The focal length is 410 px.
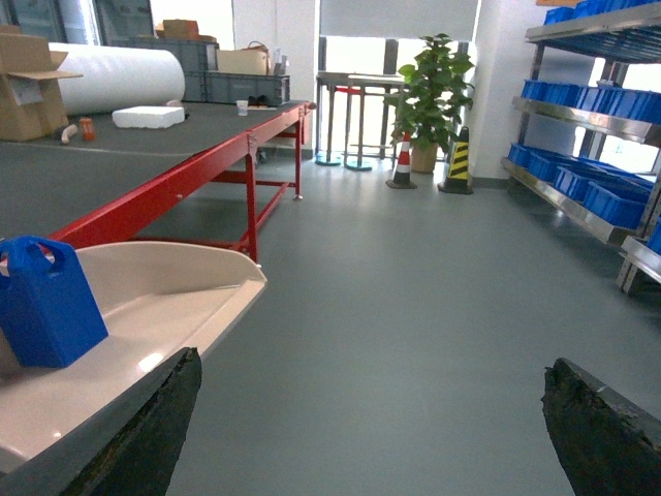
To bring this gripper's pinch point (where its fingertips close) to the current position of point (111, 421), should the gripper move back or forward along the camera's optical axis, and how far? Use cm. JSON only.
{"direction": "back", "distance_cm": 2.9}

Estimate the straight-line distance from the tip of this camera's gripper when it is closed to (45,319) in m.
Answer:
0.289

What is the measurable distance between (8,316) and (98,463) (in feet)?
0.982

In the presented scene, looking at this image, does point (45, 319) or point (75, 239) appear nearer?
point (45, 319)

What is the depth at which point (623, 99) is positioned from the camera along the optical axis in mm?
2325

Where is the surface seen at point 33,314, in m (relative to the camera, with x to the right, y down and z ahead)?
(-0.214, 0.041, 0.288)

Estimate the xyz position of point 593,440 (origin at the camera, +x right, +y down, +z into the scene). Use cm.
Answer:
(5.1, 3.7, 8.2)

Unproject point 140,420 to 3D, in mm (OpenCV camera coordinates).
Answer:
(-35, 29, 73)

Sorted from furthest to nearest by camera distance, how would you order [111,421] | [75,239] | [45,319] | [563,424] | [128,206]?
[128,206] → [75,239] → [45,319] → [563,424] → [111,421]

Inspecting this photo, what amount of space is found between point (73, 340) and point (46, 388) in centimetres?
4.0

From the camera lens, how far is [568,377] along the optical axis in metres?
0.089

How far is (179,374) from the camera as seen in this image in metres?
0.085

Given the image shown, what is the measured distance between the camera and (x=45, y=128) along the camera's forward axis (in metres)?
1.673

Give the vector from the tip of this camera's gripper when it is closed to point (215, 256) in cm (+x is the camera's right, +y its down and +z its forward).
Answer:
(-12.6, -2.2, 29.2)

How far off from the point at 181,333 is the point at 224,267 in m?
0.080

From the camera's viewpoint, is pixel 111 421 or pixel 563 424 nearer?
pixel 111 421

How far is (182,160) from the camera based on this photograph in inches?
56.19

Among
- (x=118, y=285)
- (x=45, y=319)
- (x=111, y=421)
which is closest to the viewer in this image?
(x=111, y=421)

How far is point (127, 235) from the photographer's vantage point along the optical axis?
1.049 m

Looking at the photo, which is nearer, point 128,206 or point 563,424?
point 563,424

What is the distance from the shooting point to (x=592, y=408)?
3.23 inches

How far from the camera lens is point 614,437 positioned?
77 millimetres

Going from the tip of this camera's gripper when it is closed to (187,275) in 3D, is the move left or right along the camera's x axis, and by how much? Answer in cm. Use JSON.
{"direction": "left", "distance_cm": 15.3}

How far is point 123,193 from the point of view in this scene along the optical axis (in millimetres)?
1080

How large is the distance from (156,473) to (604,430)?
0.087m

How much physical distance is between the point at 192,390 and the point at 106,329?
0.966 feet
